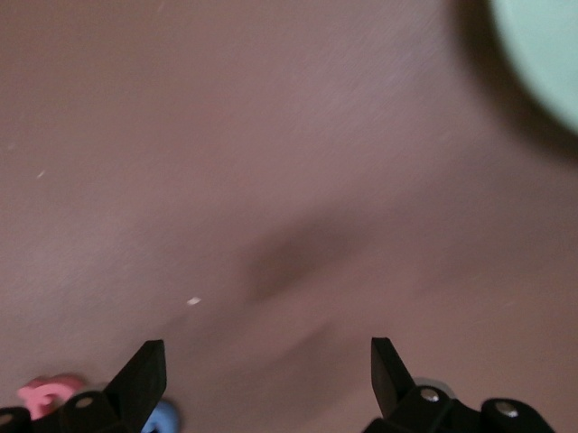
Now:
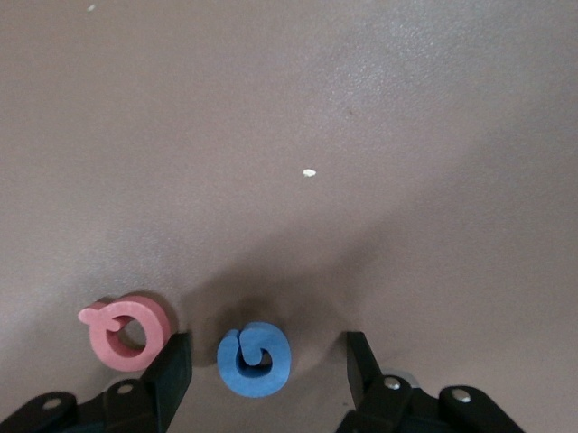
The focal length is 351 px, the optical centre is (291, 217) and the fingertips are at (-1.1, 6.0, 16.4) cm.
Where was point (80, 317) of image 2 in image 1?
[19, 393]
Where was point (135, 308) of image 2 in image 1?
[61, 389]
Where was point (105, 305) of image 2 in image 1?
[39, 385]
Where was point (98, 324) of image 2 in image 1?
[33, 399]
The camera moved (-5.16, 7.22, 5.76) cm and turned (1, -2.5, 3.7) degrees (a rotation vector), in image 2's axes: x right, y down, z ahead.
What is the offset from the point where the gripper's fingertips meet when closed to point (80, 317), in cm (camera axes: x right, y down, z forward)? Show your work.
In image 1: (19, 393)
Lens distortion: small
Without the rotation = (19, 393) rotated by (-1, 2.5, -3.7) degrees = (52, 411)
Shift in y = 411 - 317 = 94 px
Pixels from centre = 411 - 217 = 194 px
Depth = (focal length × move down - pixels from centre × move ahead) / shift = (351 × 7.22 - 194 × 5.76) / 94 = (2534.22 - 1117.44) / 94 = 1416.78 / 94 = 15.1 cm
Right of the camera = (x - centre x) × depth / focal length = (80 - 291) × 15.1 / 351 = -9.1 cm
Down from the camera = (y - centre y) × depth / focal length = (317 - 217) × 15.1 / 351 = 4.3 cm
From the fingertips = (right, down, depth) - fingertips = (-9.1, 4.3, 15.1) - (-1.1, 6.0, 16.4) = (-8.0, -1.7, -1.3) cm
Between the fingers? no
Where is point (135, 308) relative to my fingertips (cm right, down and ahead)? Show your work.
In image 1: (61, 389)
Lens distortion: small
Without the rotation = (61, 389) rotated by (-1, 2.5, -3.7) degrees = (92, 406)
Shift in y = 406 - 308 = 98 px
Pixels from centre = 406 - 217 = 189 px
Depth = (focal length × move down - pixels from centre × move ahead) / shift = (351 × 7.22 - 189 × 5.76) / 98 = (2534.22 - 1088.64) / 98 = 1445.58 / 98 = 14.8 cm
Right of the camera = (x - centre x) × depth / focal length = (135 - 291) × 14.8 / 351 = -6.6 cm
Down from the camera = (y - centre y) × depth / focal length = (308 - 217) × 14.8 / 351 = 3.8 cm
From the fingertips = (right, down, depth) - fingertips = (-6.6, 3.8, 14.8) - (-1.1, 6.0, 16.4) = (-5.5, -2.2, -1.6) cm
Between the fingers? no
